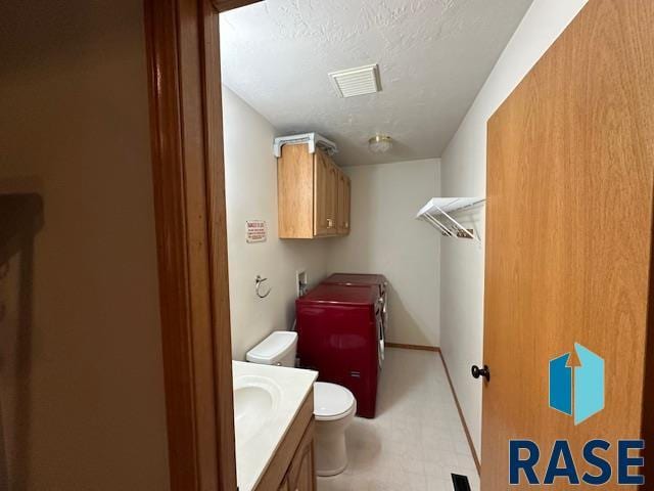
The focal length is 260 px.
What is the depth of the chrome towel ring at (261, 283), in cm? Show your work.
Endpoints: (260, 275), (260, 298)
Physical span ≈ 16.7 cm
Span in the image = 298 - 275 = 23 px
Distance from the camera = focal length · physical span / span in the image = 260 · 16.7 / 23 = 188.8 cm
